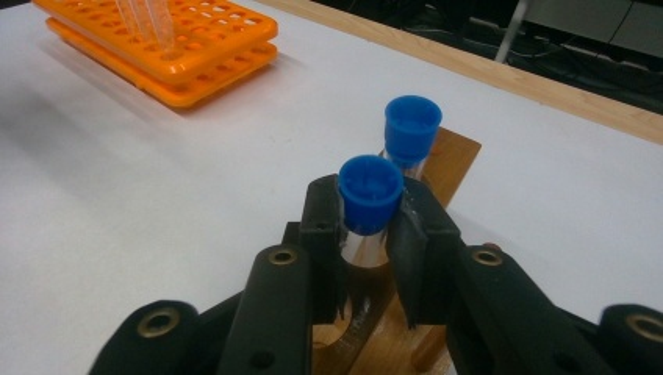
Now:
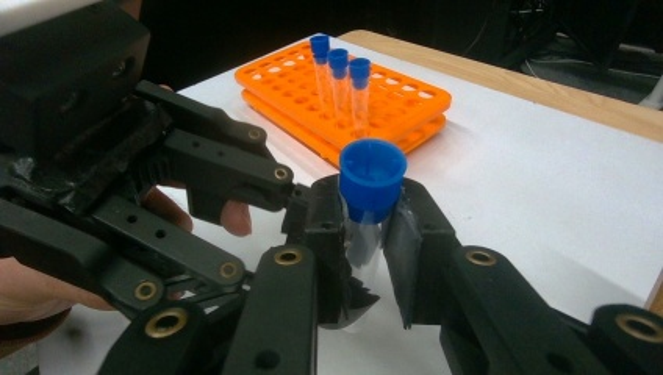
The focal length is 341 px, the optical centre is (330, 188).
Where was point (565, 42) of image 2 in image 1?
[432, 14]
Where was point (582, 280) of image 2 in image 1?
hidden
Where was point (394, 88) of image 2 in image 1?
[219, 15]
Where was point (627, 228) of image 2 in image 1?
hidden
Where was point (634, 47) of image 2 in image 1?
[482, 21]
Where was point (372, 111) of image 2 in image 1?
[189, 35]
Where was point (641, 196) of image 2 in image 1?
hidden
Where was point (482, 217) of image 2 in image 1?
[302, 139]
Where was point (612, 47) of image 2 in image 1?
[464, 18]
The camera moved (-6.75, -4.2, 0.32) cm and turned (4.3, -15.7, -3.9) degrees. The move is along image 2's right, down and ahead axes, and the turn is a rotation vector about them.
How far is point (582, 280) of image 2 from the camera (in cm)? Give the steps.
Match in image 1: hidden, so can't triangulate
Depth ≈ 22.6 cm
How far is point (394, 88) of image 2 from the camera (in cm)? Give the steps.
Match in image 1: (219, 15)
Lens distortion: small
Without the rotation = (219, 15) rotated by (-4.3, 15.7, 3.9) degrees = (328, 49)
Shift in x = 328 - 394 = -66 px
Pixels from centre = 328 - 330 = -2 px
Depth = (focal length × move right - pixels from centre × move ahead) / shift = (341 × (-6.75) - (-2) × 0.32) / (-66) = (-2301.75 - (-0.64)) / (-66) = -2301.11 / (-66) = 34.9 cm
